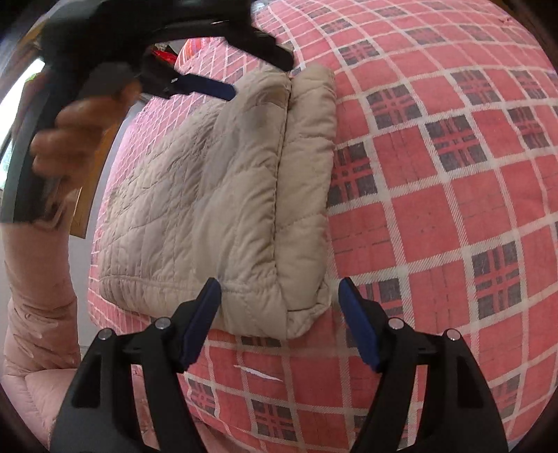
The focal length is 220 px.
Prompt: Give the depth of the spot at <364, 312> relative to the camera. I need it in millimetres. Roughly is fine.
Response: Around 84 millimeters

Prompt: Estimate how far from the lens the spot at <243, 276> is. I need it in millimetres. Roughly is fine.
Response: Around 113 millimeters

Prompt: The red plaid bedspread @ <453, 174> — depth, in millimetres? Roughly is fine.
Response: Around 107 millimeters

